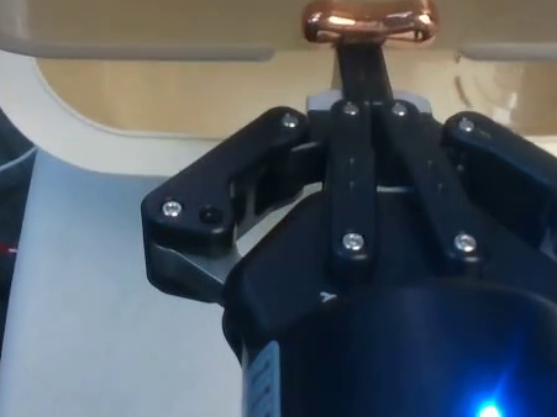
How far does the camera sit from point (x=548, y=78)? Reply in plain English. 463 mm from the camera.
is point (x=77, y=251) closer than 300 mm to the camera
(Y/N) N
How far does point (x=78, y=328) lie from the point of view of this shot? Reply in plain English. Point (x=78, y=328) sits about 486 mm away.
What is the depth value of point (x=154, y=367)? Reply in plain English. I'd say 482 mm.
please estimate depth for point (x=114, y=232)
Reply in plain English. Point (x=114, y=232) sits about 484 mm away.
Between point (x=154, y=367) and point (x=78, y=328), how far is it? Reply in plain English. Best guess: 56 mm.
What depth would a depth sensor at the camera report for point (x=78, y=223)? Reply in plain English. I'd estimate 485 mm.
